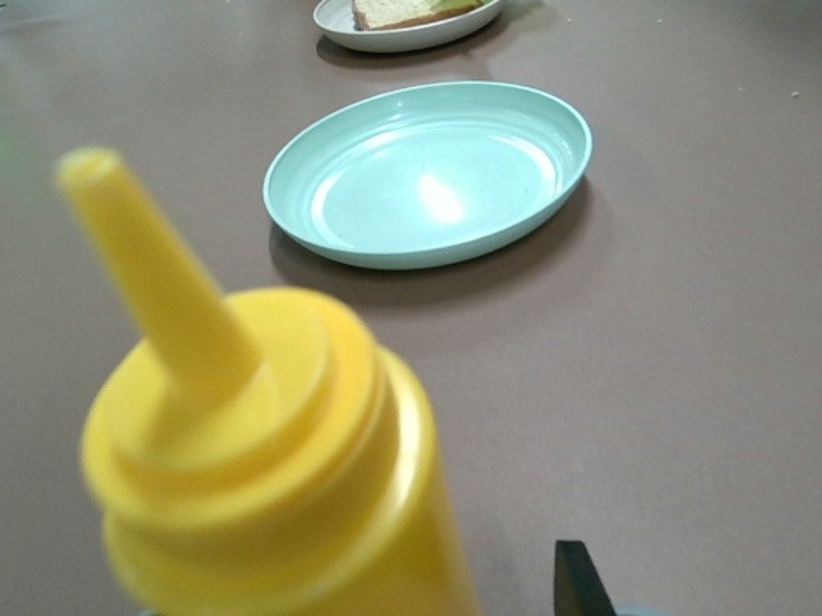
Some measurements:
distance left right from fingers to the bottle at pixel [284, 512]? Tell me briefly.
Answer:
Best guess: 0.9 cm left.
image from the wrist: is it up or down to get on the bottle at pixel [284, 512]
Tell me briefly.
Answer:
It's up.
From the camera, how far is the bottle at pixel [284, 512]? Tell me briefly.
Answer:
I'd estimate 6.6 cm.
